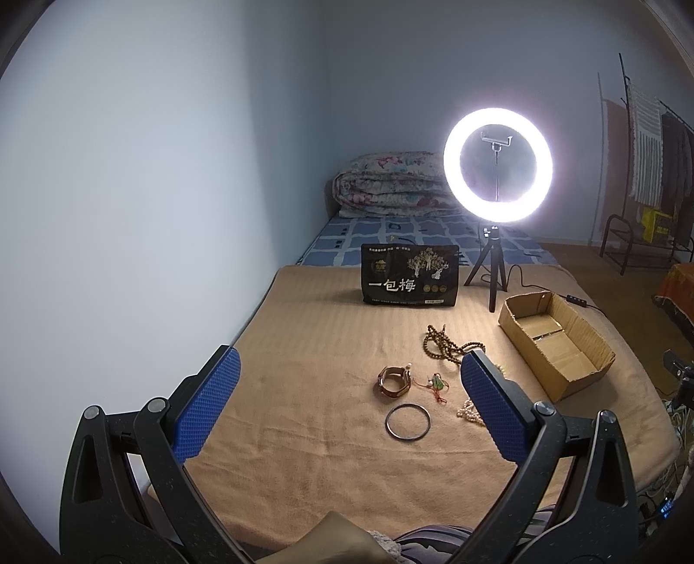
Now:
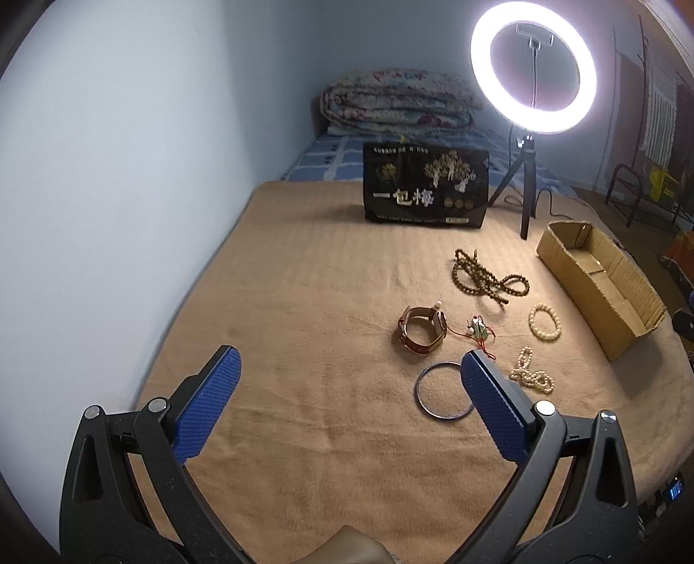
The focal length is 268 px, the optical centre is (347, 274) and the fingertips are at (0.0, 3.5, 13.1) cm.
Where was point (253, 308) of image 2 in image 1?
[276, 365]
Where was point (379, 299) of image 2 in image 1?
[367, 362]
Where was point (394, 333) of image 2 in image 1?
[375, 384]
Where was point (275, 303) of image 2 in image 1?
[291, 363]
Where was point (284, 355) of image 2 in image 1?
[298, 396]
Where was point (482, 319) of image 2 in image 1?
[440, 376]
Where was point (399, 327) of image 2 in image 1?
[378, 380]
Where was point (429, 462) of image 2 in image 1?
[391, 466]
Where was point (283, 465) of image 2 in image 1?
[294, 463]
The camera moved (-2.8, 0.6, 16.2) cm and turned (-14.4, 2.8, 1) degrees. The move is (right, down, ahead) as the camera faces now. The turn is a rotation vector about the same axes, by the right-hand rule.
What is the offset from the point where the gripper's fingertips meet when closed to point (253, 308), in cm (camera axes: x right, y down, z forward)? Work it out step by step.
Match in image 1: (276, 365)
Lens distortion: too large to triangulate
Estimated depth ≈ 35.7 cm
Right of the camera ≈ -13.1 cm
Down from the camera ≈ 4.8 cm
Offset = (right, down, depth) − fingertips = (-13.1, 4.8, 35.7) − (0.0, 3.5, 13.1) = (-13.1, 1.3, 22.6) cm
Between the fingers? no
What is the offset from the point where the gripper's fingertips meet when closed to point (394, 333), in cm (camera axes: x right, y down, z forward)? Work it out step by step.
Match in image 1: (375, 384)
Lens distortion: small
With the camera's turn undone = (375, 384) rotated by (14.4, -2.8, -1) degrees = (362, 311)
Disparity in x = 362 − 394 = -32 px
Pixels from centre = 362 − 347 = 15 px
Depth = (focal length × move right − pixels from centre × move ahead) ÷ disparity = (268 × (-2.8) − 15 × 16.2) ÷ (-32) = (-750.4 − 243) ÷ (-32) = -993.4 ÷ (-32) = 31.0 cm
Right of the camera ≈ 5.5 cm
Down from the camera ≈ 7.0 cm
Offset = (right, down, depth) − fingertips = (5.5, 7.0, 31.0) − (0.0, 3.5, 13.1) = (5.5, 3.5, 17.9) cm
Between the fingers? no
